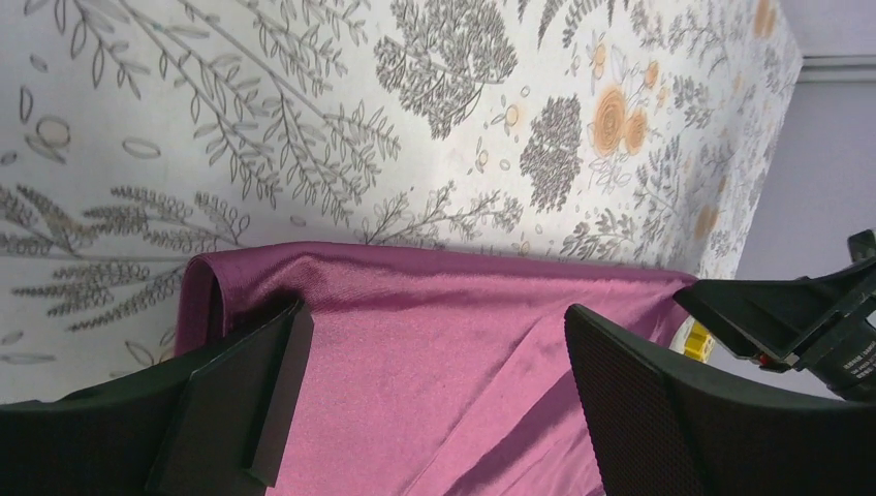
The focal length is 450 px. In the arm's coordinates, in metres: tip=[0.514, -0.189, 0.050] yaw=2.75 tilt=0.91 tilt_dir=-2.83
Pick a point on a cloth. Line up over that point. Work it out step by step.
Cloth: at (439, 412)
Spot straight below the gripper: (383, 285)
Gap right in the image ≈ 0.035 m
Gap up in the image ≈ -0.081 m
Image right, in the arm's axes = (cos(yaw), sin(yaw)) = (cos(2.75), sin(2.75)) = (-0.924, 0.382)
Image up, in the arm's axes = (-sin(yaw), cos(yaw)) = (-0.382, -0.924)
Move = gap right * image right + gap up * image up = 0.035 * (-0.924, 0.382) + (-0.081) * (-0.382, -0.924) = (-0.001, 0.088) m
New position = tip + move = (0.514, -0.189) + (-0.001, 0.088) = (0.513, -0.101) m
Distance to move = sqrt((-0.001)^2 + 0.088^2) = 0.088 m
Lined up before moving (within 0.02 m)? 0.088 >= 0.02, so no
